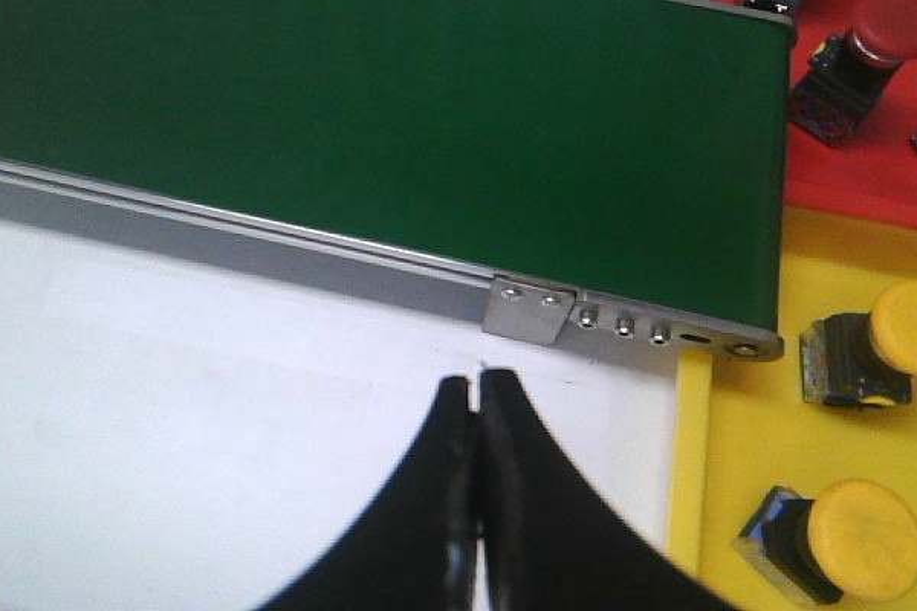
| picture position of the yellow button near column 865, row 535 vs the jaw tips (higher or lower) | lower |
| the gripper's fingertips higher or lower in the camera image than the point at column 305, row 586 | higher |
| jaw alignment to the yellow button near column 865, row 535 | right 12.6 cm, down 11.2 cm |
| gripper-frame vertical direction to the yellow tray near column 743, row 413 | down |
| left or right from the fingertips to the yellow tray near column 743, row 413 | right |
